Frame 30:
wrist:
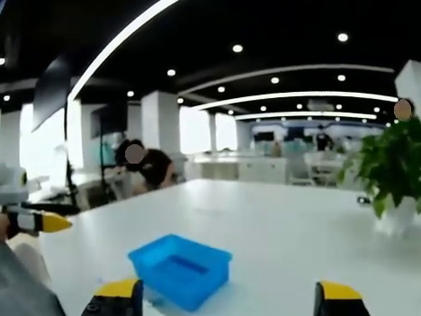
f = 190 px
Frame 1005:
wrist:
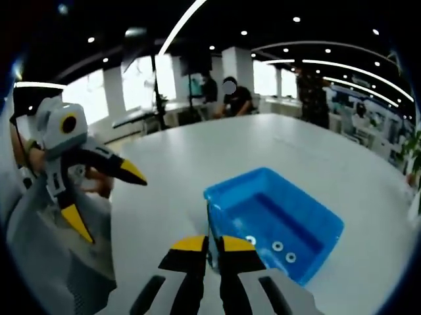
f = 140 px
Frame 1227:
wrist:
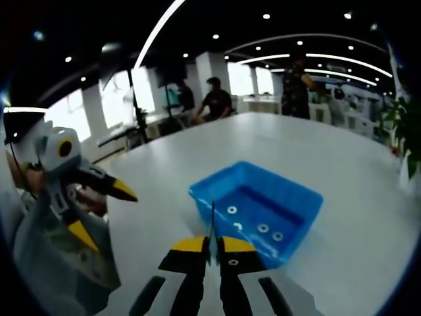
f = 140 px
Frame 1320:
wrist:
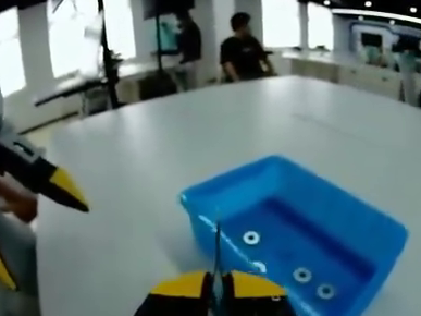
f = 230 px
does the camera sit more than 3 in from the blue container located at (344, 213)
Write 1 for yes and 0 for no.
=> 1
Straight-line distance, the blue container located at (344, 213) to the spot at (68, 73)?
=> 173.6 in.
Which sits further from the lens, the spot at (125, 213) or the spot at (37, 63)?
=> The spot at (37, 63).
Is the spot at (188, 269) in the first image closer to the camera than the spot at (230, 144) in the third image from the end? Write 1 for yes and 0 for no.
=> 1
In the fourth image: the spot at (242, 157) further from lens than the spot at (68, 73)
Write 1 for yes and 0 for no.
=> 0
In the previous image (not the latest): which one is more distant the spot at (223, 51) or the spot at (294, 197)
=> The spot at (223, 51).
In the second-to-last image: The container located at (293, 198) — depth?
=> 7.3 in.
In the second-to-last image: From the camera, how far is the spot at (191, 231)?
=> 8.0 in.
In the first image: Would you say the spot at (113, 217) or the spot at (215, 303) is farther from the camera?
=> The spot at (113, 217).
